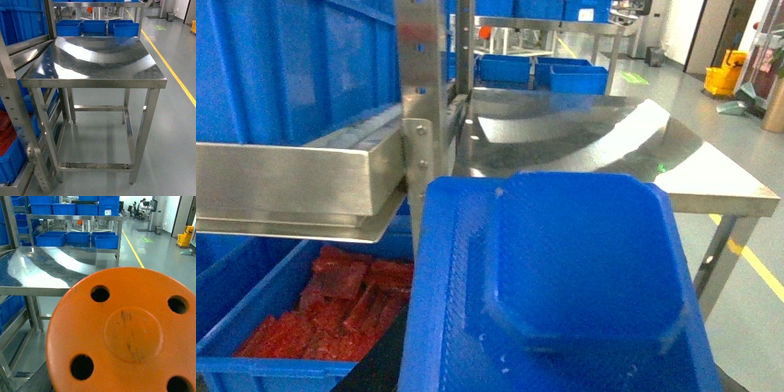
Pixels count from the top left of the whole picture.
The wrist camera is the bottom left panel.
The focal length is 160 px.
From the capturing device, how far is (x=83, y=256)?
97.2 centimetres

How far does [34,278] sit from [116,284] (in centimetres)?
66.5

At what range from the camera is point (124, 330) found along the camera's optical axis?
72 millimetres

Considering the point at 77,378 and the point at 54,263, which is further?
the point at 54,263

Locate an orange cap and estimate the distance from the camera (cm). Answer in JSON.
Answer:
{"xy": [135, 335], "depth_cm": 7.1}

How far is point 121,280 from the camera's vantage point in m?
0.085

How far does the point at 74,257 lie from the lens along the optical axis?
96.1 centimetres

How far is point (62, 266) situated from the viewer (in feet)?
2.677

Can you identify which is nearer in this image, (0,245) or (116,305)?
(116,305)

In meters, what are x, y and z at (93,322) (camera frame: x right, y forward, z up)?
(-0.002, 0.075, -0.013)

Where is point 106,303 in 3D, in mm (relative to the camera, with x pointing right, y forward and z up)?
(4, 79, -5)

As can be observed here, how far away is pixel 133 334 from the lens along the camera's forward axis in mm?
71

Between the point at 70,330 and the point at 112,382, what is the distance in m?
0.027

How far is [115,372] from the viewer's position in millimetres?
64

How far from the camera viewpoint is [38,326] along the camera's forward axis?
1584mm

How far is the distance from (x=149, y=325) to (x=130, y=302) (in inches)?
0.54
